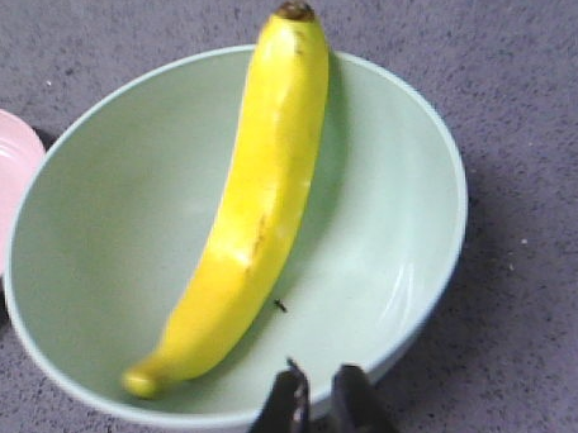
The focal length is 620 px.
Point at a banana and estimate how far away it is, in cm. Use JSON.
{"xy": [274, 156], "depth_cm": 29.7}
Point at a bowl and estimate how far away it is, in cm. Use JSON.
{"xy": [114, 220], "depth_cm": 33.0}
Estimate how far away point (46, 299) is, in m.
0.271
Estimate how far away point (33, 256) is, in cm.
28.0
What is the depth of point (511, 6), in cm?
45.4
